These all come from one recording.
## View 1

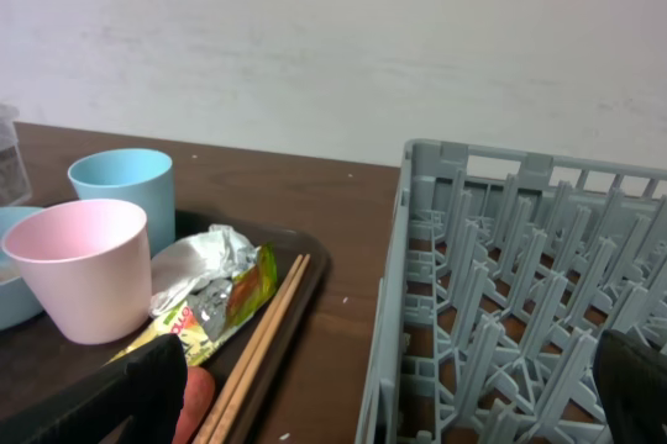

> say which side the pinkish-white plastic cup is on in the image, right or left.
Left
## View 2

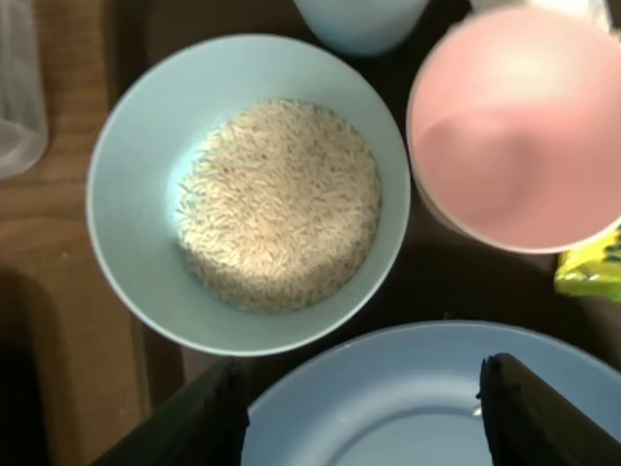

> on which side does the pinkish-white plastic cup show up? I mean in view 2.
Right
